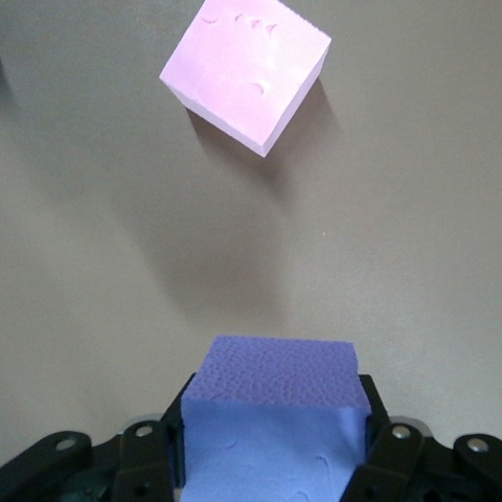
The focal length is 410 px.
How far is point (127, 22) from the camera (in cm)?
24.2
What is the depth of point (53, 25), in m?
0.239
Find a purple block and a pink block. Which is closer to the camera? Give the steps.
Purple block: at (276, 410), depth ≈ 12.3 cm
Pink block: at (246, 62), depth ≈ 19.5 cm
Depths: 12.3 < 19.5
Answer: purple block
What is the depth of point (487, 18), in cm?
25.6
